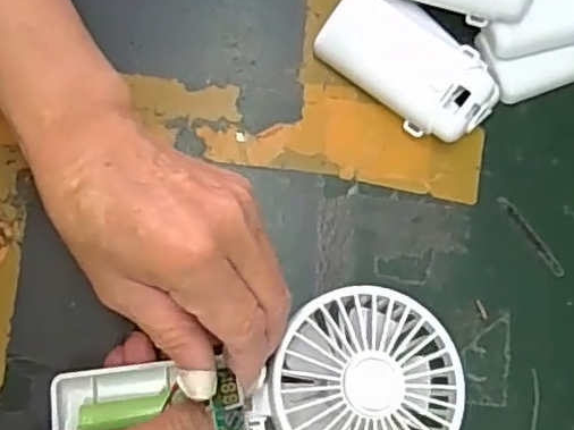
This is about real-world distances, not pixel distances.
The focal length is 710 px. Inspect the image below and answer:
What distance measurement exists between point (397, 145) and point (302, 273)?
3.45 inches

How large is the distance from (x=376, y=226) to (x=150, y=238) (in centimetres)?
15.6

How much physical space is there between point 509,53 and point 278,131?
0.13 metres

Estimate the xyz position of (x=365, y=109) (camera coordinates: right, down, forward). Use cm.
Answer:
(4.3, -5.8, 39.0)

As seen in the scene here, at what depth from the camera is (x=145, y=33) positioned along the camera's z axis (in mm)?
389

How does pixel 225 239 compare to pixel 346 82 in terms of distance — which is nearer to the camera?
pixel 225 239

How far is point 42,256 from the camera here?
0.37 meters

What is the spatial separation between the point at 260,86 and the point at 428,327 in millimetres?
157

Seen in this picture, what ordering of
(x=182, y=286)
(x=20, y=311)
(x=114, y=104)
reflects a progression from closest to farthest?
(x=182, y=286), (x=114, y=104), (x=20, y=311)

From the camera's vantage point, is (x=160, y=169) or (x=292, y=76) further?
(x=292, y=76)

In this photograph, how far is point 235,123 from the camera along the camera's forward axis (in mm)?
385

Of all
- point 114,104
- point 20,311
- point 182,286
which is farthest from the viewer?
point 20,311

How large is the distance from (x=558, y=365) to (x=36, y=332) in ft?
0.89

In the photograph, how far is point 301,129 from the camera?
38.7 centimetres

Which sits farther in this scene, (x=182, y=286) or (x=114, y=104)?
(x=114, y=104)

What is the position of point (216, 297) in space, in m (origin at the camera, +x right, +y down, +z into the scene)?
(-0.027, 0.031, 0.264)

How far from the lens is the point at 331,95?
391mm

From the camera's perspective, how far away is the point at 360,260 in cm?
37.7

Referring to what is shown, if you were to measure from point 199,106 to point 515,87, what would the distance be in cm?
17.4

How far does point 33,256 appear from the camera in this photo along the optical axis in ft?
1.20

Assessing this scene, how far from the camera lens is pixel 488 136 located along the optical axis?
39.5 cm

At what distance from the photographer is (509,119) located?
1.296 feet

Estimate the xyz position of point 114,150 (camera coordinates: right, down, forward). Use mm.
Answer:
(-69, -26, 278)
